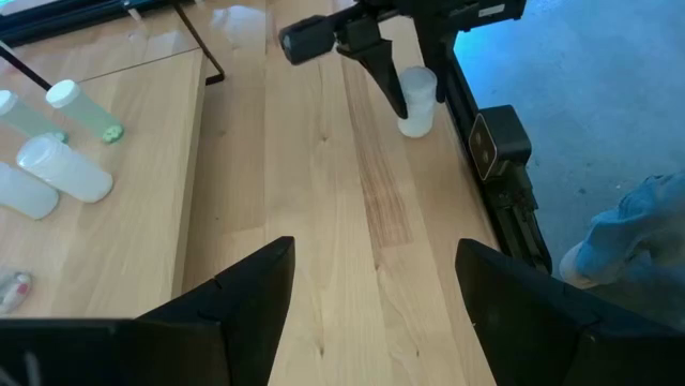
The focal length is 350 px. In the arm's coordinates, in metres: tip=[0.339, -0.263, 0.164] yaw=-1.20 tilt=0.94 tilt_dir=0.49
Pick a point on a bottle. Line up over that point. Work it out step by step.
Bottle: at (65, 97)
Going straight down, the gripper lands at: (399, 349)
Gap right in the picture ≈ -0.271 m
Gap up in the picture ≈ 0.195 m
Picture right, in the arm's axes = (cos(yaw), sin(yaw)) = (cos(-1.20), sin(-1.20)) = (0.362, -0.932)
Picture up, in the arm's axes = (-sin(yaw), cos(yaw)) = (0.932, 0.362)
Move = gap right × picture right + gap up × picture up = -0.271 × (0.362, -0.932) + 0.195 × (0.932, 0.362) = (0.084, 0.323) m
Goal = tip + move = (0.339, -0.263) + (0.084, 0.323) = (0.423, 0.060) m
Length of the move = √(0.084² + 0.323²) = 0.334 m
Lined up before the move (within 0.02 m)? 0.334 ≥ 0.02, so no
